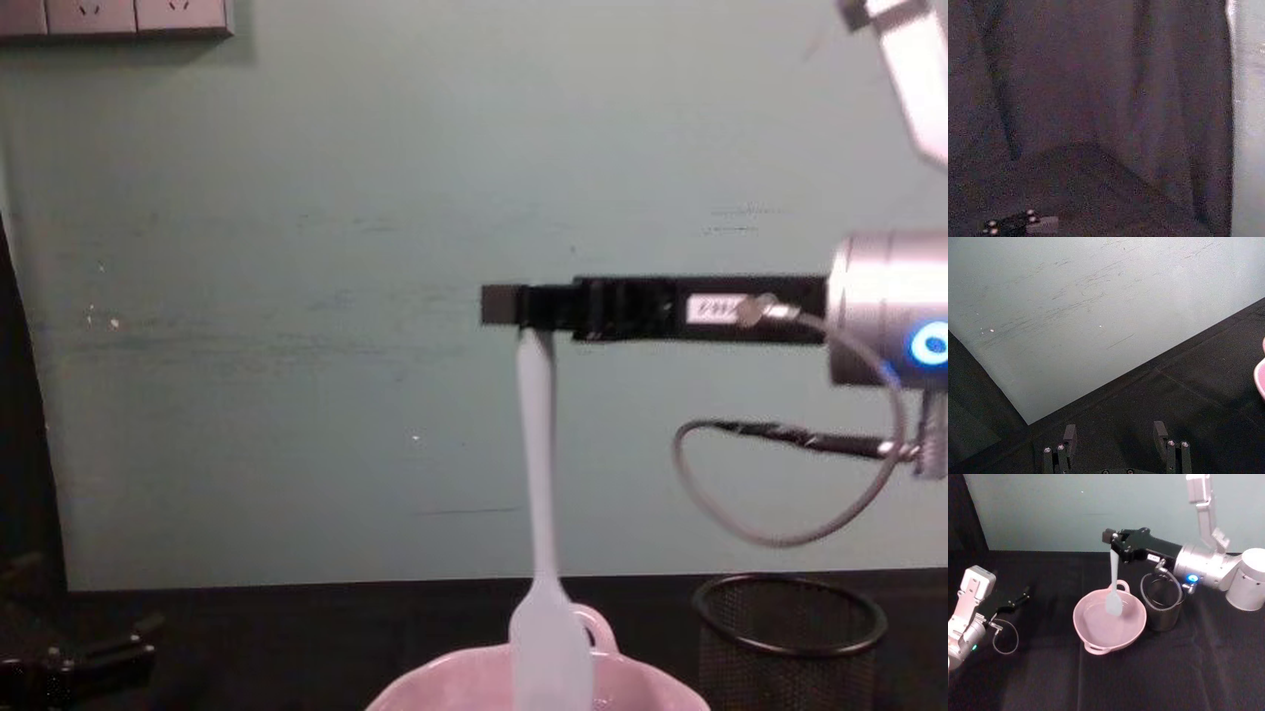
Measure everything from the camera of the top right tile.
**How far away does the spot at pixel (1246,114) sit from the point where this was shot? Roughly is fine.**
about 87 cm

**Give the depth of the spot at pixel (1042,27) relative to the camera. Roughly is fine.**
about 79 cm

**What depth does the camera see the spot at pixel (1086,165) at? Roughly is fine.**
about 82 cm

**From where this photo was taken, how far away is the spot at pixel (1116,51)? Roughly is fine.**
about 84 cm

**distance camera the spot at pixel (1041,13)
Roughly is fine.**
about 78 cm

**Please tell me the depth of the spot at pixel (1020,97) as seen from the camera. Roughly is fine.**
about 83 cm

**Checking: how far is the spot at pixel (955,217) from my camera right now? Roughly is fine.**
about 69 cm

